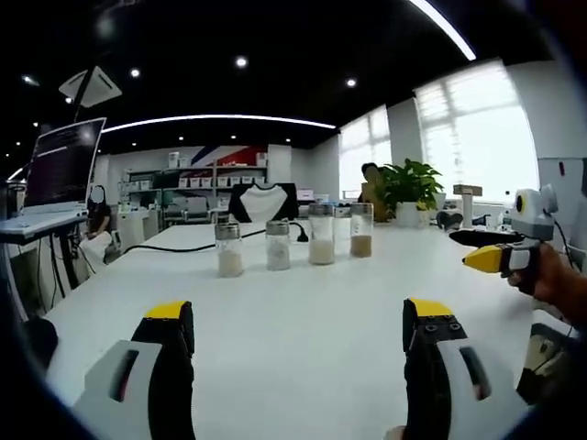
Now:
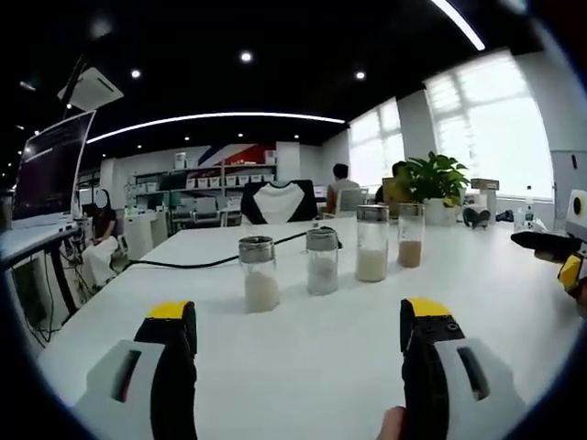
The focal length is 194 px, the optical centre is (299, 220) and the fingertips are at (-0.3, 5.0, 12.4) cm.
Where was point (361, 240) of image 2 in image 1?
[314, 231]
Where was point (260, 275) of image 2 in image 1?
[230, 252]
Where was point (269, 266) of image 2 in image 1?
[237, 243]
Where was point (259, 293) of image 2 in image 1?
[228, 266]
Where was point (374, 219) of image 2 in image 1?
[321, 214]
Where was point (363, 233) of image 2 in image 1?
[312, 226]
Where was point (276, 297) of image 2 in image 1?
[241, 268]
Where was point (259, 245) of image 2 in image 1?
[229, 227]
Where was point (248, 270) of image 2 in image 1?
[221, 248]
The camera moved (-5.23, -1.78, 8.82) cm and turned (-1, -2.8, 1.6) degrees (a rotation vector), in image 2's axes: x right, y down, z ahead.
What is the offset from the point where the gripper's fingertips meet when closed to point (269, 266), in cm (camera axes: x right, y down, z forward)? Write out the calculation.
Same point in image 1: (237, 243)
Lens distortion: small
With the camera's turn undone = (237, 243) rotated by (1, 2.8, -1.6) degrees = (248, 241)
Disparity in y = 241 − 266 = -25 px
Pixels from centre = 241 − 220 = 21 px
Depth = (focal length × move down − pixels from centre × move ahead) / disparity = (194 × (-1.78) − 21 × 8.82) / (-25) = (-345.32 − 185.22) / (-25) = -530.54 / (-25) = 21.2 cm
Right of the camera = (x − centre x) × depth / focal length = (269 − 299) × 21.2 / 194 = -3.3 cm
Down from the camera = (y − centre y) × depth / focal length = (266 − 220) × 21.2 / 194 = 5.0 cm
From the fingertips = (right, down, depth) − fingertips = (-3.3, 5.0, 21.2) − (-0.3, 5.0, 12.4) = (-3.0, 0.0, 8.8) cm
Between the fingers? no
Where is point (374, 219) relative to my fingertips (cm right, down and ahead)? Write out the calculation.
Same point in image 1: (321, 214)
Lens distortion: too large to triangulate
Depth by eye ≈ 27.7 cm
Right of the camera ≈ 11.3 cm
Down from the camera ≈ -0.2 cm
From the fingertips = (right, down, depth) − fingertips = (11.3, -0.2, 27.7) − (-0.3, 5.0, 12.4) = (11.6, -5.2, 15.3) cm
Between the fingers? no
